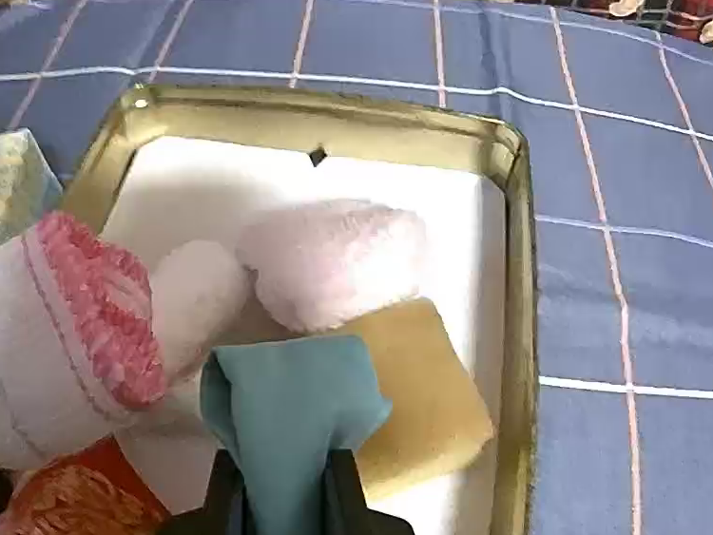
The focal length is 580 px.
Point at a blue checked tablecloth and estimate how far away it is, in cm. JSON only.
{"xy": [698, 281], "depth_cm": 25.3}
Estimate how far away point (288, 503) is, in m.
0.106
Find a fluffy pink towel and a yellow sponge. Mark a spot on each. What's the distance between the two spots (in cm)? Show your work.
Fluffy pink towel: at (337, 260), depth ≈ 20.5 cm
Yellow sponge: at (422, 412), depth ≈ 18.8 cm
Difference in the image plane ≈ 5.8 cm
Depth difference = 20.5 - 18.8 = 1.7 cm
Total distance = √(difference in the image plane² + depth difference²) = √(5.8² + 1.7²) = 6.0 cm
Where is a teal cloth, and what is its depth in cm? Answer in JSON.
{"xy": [291, 412], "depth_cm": 11.5}
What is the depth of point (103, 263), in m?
0.125
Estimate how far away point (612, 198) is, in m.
0.281
